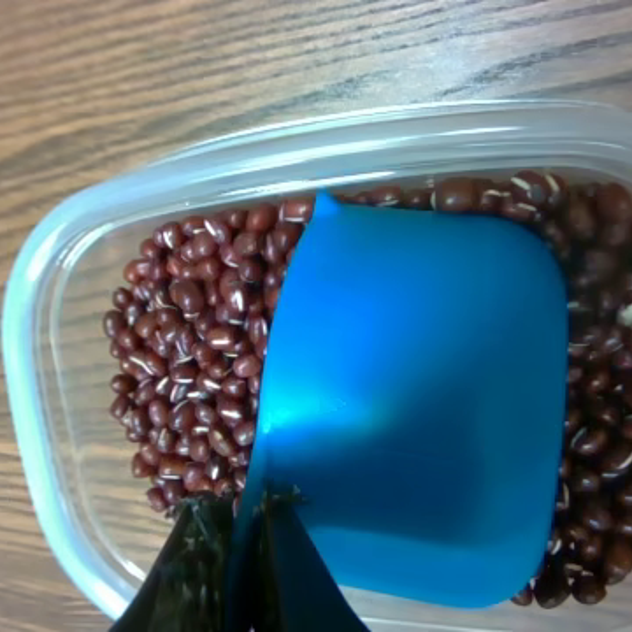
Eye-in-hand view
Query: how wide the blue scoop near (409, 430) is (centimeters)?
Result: 5
